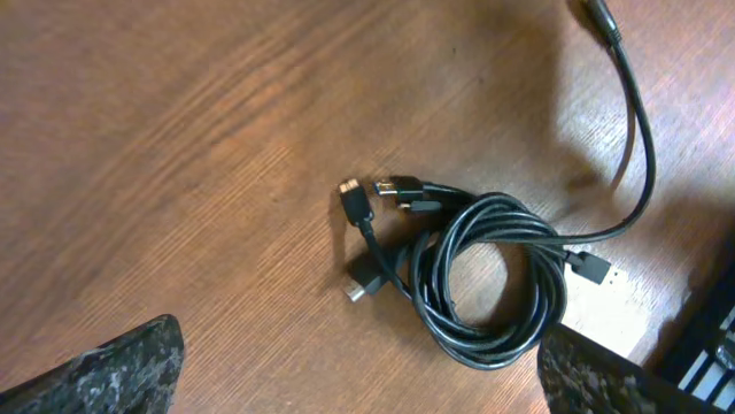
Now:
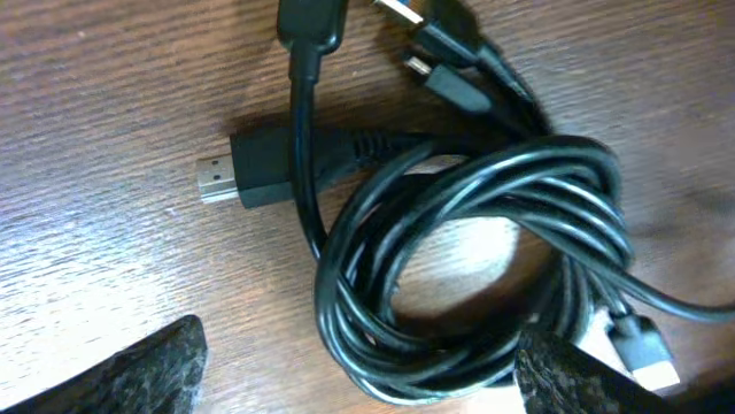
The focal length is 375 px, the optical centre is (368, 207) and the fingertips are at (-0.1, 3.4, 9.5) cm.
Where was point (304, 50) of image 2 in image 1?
[362, 222]
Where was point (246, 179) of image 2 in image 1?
[364, 281]
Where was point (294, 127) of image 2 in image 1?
[374, 251]
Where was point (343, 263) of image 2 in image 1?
[421, 295]
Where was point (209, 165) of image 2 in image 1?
[348, 286]
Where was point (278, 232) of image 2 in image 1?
[385, 311]
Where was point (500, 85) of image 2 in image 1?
[440, 194]
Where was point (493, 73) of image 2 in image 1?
[434, 191]
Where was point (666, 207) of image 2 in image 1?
[563, 197]
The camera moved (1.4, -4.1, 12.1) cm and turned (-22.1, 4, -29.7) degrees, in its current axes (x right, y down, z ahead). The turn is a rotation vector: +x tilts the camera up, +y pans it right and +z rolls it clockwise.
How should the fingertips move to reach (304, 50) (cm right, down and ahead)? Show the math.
Same point in image 1: (362, 222)
Lens distortion: small
Corrected for the turn = (362, 222) rotated by (22.1, -4, 29.7) degrees = (367, 66)
Shift in x = 367 - 304 = 63 px
Pixels from centre = 367 - 368 = -1 px
Depth = (focal length · move right - pixels from centre · move ahead) / shift = (375 · 1.4 - (-1) · 12.1) / 63 = (525 - (-12.1)) / 63 = 537.1 / 63 = 8.5 cm
Right of the camera = (x - centre x) · depth / focal length = (304 - 368) · 8.5 / 375 = -1.5 cm
Down from the camera = (y - centre y) · depth / focal length = (50 - 207) · 8.5 / 375 = -3.6 cm
Offset = (right, down, depth) - fingertips = (-1.5, -3.6, 8.5) - (-0.1, 3.4, 9.5) = (-1.4, -7.0, -1.0) cm
Between the fingers? no
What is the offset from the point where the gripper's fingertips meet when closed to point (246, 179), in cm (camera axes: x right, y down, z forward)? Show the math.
Same point in image 1: (364, 281)
Lens distortion: small
Corrected for the turn = (364, 281) rotated by (22.1, -4, 29.7) degrees = (339, 122)
Shift in x = 339 - 246 = 93 px
Pixels from centre = 339 - 368 = -29 px
Depth = (focal length · move right - pixels from centre · move ahead) / shift = (375 · 1.4 - (-29) · 12.1) / 93 = (525 - (-350.9)) / 93 = 875.9 / 93 = 9.4 cm
Right of the camera = (x - centre x) · depth / focal length = (246 - 368) · 9.4 / 375 = -3.1 cm
Down from the camera = (y - centre y) · depth / focal length = (179 - 207) · 9.4 / 375 = -0.7 cm
Offset = (right, down, depth) - fingertips = (-3.1, -0.7, 9.4) - (-0.1, 3.4, 9.5) = (-3.0, -4.1, -0.1) cm
Between the fingers? no
